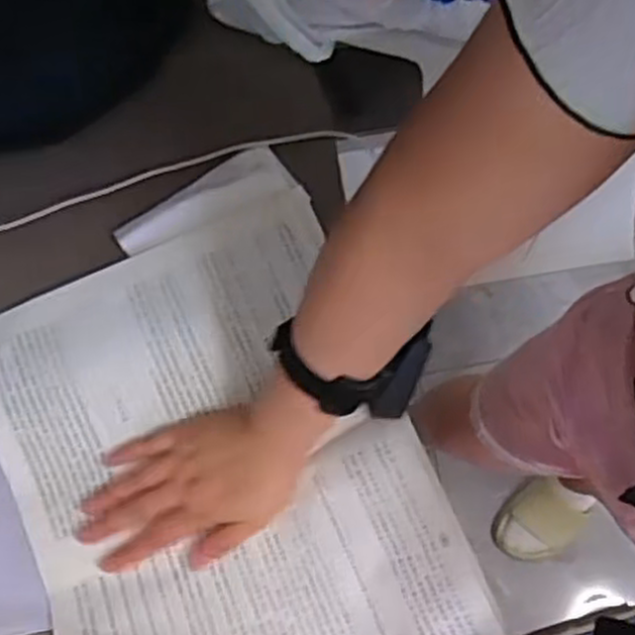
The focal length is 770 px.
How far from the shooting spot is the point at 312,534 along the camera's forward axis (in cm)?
57.6

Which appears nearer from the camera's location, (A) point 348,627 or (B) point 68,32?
(A) point 348,627

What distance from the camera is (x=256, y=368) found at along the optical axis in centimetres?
61.6

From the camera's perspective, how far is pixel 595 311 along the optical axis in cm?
66.1

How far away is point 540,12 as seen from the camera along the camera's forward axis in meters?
0.271

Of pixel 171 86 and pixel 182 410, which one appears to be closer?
pixel 182 410

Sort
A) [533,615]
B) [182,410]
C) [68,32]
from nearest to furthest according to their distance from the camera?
[182,410] → [68,32] → [533,615]

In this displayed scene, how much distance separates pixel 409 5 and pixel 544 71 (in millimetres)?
416

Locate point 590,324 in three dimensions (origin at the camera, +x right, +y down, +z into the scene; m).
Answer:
(0.238, 0.006, 0.662)

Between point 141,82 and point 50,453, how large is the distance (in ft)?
1.135

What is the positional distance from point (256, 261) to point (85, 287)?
0.142m

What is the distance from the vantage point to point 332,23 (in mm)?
677

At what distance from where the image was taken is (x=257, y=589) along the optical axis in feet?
1.876

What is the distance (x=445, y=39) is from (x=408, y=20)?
1.42 inches

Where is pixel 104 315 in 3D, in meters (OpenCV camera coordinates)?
(-0.171, -0.001, 0.632)

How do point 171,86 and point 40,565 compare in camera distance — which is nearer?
point 40,565

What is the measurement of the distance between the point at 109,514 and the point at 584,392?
0.408 metres

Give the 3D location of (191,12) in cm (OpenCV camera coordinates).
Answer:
(-11.0, -26.7, 69.0)

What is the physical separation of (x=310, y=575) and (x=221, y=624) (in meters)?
0.074

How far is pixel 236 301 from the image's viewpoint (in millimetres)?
627

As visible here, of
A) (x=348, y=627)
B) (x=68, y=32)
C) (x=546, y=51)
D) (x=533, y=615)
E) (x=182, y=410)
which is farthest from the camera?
(x=533, y=615)

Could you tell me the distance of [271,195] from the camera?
64.8 cm

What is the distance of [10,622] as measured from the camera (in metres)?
0.579
